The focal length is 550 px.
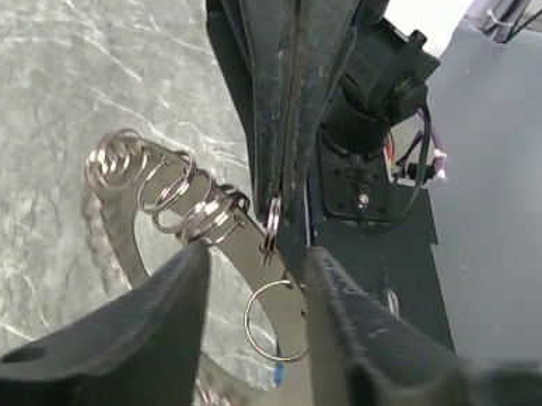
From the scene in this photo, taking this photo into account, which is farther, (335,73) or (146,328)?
(335,73)

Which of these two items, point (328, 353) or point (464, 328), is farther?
point (464, 328)

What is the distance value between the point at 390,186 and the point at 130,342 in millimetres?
475

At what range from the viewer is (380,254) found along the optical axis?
49.6 cm

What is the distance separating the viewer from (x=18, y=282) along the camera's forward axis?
0.41m

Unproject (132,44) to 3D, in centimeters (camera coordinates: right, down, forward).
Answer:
(-14.8, -17.0, 58.4)

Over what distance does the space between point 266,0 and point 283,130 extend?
0.03m

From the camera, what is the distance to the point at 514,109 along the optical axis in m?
0.68

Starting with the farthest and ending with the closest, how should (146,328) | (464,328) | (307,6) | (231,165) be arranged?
(231,165) → (464,328) → (307,6) → (146,328)

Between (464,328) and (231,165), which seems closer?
(464,328)

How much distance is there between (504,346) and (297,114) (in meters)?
0.41

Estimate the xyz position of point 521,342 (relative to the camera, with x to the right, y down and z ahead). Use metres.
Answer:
(0.219, 0.122, 0.477)

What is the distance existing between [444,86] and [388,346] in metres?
0.64

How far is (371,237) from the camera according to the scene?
0.51 meters

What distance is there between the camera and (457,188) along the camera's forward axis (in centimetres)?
56.9

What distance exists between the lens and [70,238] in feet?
1.43

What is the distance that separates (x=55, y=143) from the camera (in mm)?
486

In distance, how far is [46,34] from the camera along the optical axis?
0.56 meters

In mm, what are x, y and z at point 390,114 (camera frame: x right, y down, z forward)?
(103, -77, 473)

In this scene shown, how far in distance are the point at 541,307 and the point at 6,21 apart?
597 millimetres

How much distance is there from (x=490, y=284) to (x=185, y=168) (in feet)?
1.39

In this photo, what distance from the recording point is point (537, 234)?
55.8 cm

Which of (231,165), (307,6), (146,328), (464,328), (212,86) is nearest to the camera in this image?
(146,328)
